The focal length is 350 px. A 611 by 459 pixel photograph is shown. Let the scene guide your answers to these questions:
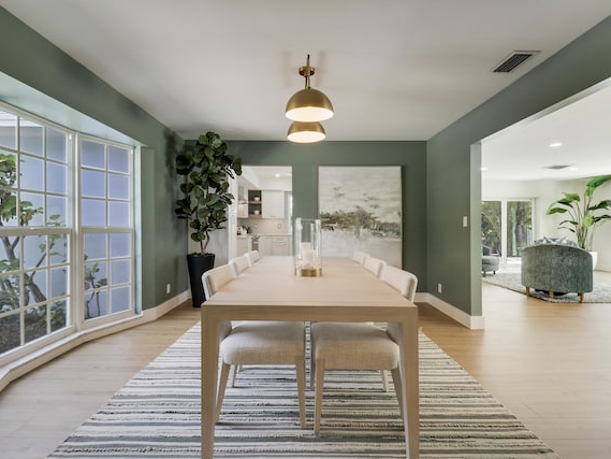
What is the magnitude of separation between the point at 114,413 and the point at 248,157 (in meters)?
3.70

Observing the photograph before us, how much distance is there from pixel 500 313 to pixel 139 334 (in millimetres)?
4277

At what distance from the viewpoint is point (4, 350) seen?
2.54 m

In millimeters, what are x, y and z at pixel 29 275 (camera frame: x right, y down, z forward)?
(-2191, 367, 2792)

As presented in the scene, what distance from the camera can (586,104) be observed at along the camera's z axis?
3610 mm

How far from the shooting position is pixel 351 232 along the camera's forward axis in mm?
5165

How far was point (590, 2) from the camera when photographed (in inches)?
77.3

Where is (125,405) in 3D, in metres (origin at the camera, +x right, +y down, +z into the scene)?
(-1.08, 1.06, 2.11)

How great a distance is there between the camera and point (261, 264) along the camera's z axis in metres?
3.01

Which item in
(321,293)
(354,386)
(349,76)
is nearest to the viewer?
(321,293)

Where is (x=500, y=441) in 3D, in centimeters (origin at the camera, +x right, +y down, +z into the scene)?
(100, 108, 181)

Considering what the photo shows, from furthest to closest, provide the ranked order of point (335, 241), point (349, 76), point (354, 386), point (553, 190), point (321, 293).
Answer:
point (553, 190), point (335, 241), point (349, 76), point (354, 386), point (321, 293)

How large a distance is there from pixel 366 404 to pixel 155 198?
10.6 ft

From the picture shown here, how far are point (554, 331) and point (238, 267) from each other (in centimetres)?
338

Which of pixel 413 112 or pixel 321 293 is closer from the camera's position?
pixel 321 293

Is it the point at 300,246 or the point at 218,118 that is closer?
the point at 300,246

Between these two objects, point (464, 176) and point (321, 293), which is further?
point (464, 176)

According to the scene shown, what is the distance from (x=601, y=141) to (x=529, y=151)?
0.93 meters

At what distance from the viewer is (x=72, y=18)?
212cm

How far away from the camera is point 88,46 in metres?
2.45

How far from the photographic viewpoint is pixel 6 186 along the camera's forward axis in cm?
258

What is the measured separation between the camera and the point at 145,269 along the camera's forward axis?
4.05m

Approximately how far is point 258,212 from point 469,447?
25.5 ft
